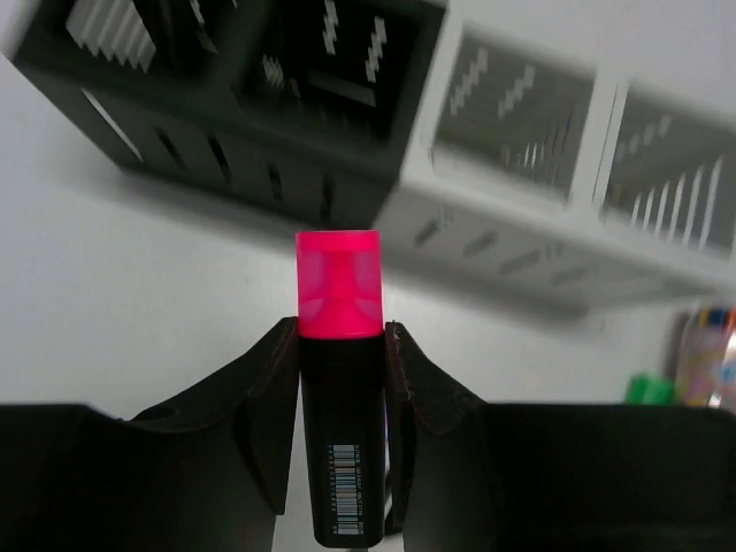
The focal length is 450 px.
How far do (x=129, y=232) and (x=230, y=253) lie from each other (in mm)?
72

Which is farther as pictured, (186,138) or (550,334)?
(550,334)

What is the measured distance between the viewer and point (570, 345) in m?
0.345

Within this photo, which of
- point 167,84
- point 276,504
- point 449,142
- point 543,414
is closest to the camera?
point 543,414

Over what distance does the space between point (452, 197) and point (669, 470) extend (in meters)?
0.197

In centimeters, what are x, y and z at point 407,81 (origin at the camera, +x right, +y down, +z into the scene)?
(2.4, -9.7, 22.0)

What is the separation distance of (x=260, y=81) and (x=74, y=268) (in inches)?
7.44

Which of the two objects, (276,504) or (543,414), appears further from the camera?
(276,504)

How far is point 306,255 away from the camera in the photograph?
13.3 centimetres

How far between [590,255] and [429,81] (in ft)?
0.411

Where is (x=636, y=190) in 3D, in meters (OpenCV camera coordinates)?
(0.188, -0.061, 0.304)

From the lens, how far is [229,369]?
0.329 feet

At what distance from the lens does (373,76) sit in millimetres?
293

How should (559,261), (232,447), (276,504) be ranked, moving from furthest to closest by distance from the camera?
1. (559,261)
2. (276,504)
3. (232,447)

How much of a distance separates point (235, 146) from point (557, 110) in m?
0.181

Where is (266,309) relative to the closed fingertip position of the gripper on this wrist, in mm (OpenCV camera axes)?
(-61, 4, 172)

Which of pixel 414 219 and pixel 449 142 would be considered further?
pixel 449 142

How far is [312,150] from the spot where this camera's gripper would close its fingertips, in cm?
10.4

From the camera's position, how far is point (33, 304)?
0.999 feet

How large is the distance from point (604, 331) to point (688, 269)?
13.5 cm

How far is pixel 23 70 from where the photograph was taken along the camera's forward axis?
0.696ft

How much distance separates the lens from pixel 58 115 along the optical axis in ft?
1.064

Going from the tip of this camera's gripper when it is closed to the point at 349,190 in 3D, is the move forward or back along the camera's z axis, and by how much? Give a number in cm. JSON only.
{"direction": "forward", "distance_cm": 9.5}

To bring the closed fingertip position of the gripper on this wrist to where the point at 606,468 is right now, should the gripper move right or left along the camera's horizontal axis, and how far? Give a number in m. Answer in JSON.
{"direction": "right", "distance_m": 0.023}

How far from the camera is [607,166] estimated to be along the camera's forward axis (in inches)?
8.80

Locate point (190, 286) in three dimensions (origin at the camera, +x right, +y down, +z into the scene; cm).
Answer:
(-11.9, 0.5, 31.8)

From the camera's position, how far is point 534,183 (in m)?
0.274
